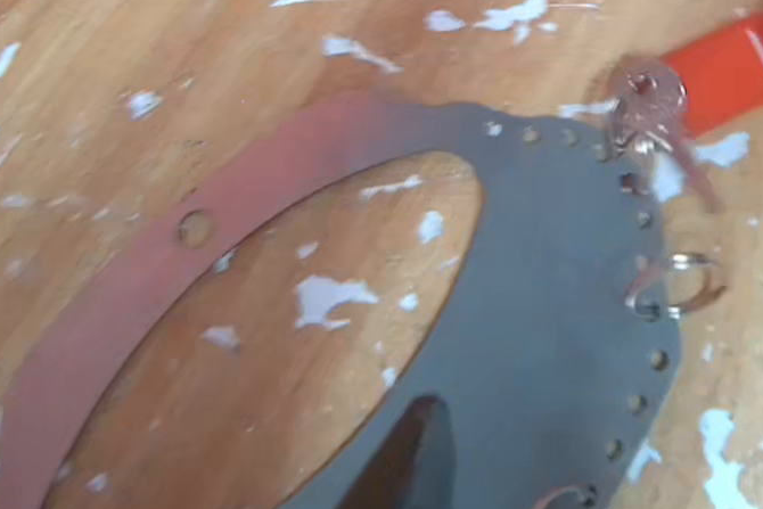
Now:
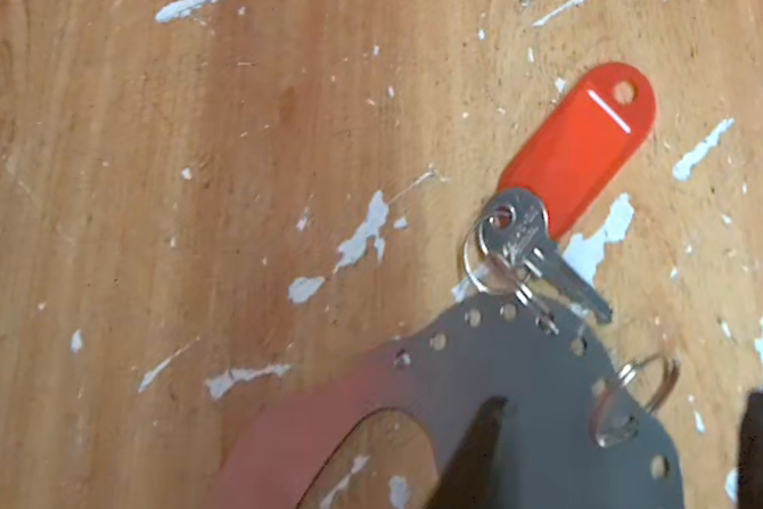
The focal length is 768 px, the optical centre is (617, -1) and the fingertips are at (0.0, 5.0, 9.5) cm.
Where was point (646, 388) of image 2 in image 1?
[681, 290]
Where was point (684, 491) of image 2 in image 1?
[666, 395]
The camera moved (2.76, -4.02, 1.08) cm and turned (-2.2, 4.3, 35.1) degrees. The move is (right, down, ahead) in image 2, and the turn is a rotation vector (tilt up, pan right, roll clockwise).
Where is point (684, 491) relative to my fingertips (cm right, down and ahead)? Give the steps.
Match in image 1: (666, 395)
Lens distortion: small
Without the rotation = (666, 395) rotated by (2.2, -4.3, -35.1) degrees = (815, 276)
Disparity in y = 276 - 491 = -215 px
Pixels from centre = 276 - (-1) = 277 px
Depth = (focal length × move down - pixels from centre × move ahead) / disparity = (768 × (-4.02) - 277 × 1.08) / (-215) = (-3087.36 - 299.16) / (-215) = -3386.52 / (-215) = 15.8 cm
Right of the camera ≈ 1.4 cm
Down from the camera ≈ 9.5 cm
From the fingertips = (right, down, depth) - fingertips = (1.4, 9.5, 15.8) - (0.0, 5.0, 9.5) = (1.4, 4.5, 6.3) cm
Would closing now pinch that exact spot? no
